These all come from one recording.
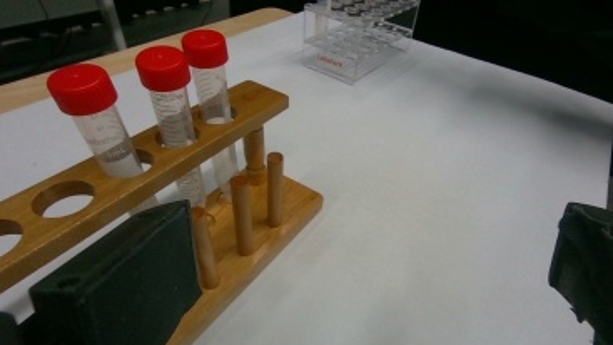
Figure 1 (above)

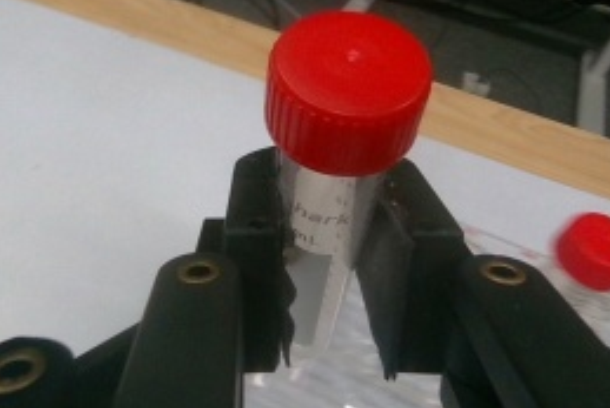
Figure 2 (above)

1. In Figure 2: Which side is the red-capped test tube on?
right
